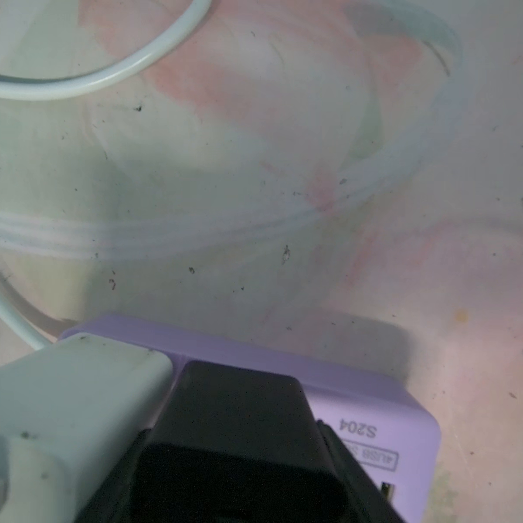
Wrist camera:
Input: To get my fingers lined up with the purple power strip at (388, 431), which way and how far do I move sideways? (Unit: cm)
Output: 6.1 cm to the right
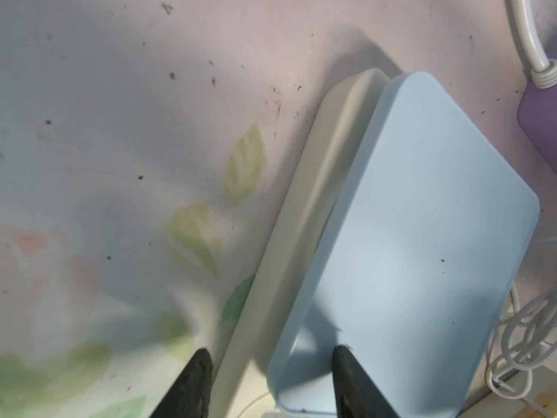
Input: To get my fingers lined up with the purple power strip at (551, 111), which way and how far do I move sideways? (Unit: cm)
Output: 18.0 cm to the right
